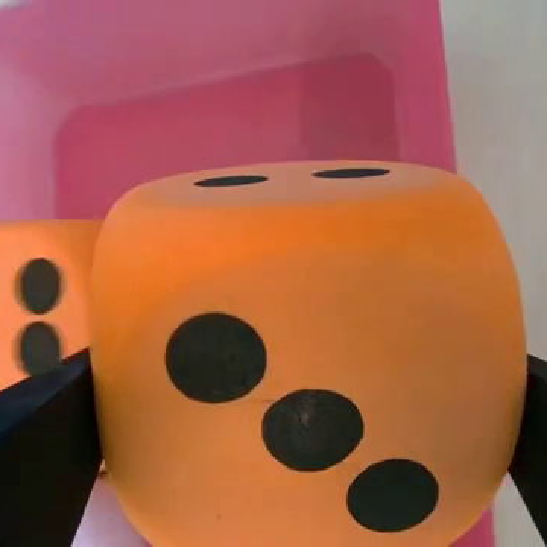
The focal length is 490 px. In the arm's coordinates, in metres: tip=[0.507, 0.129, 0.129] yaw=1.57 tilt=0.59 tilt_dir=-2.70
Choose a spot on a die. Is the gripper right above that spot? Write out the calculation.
Die: at (307, 348)
Spot straight below the gripper: (288, 363)
Gap right in the image ≈ 0.009 m
Gap up in the image ≈ 0.002 m
Image right, in the arm's axes = (cos(yaw), sin(yaw)) = (cos(1.57), sin(1.57)) = (0.001, 1.000)
Image up, in the arm's axes = (-sin(yaw), cos(yaw)) = (-1.000, 0.001)
Move = gap right × image right + gap up × image up = 0.009 × (0.001, 1.000) + 0.002 × (-1.000, 0.001) = (-0.002, 0.009) m
Target = tip + move = (0.507, 0.129) + (-0.002, 0.009) = (0.505, 0.138) m
Length of the move = √((-0.002)² + 0.009²) = 0.009 m
Lined up (within 0.02 m)? 0.009 < 0.02, so yes
